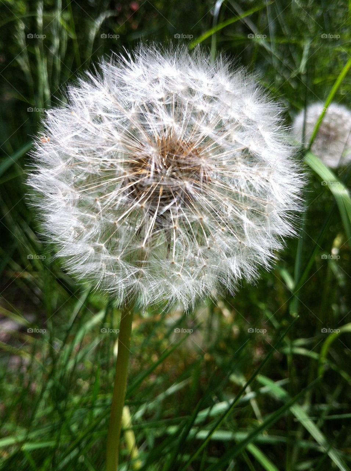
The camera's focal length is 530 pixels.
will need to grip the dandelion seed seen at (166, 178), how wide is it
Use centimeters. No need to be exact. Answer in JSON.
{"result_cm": 5}
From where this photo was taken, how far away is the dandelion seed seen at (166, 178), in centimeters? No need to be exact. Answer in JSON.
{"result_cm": 9}
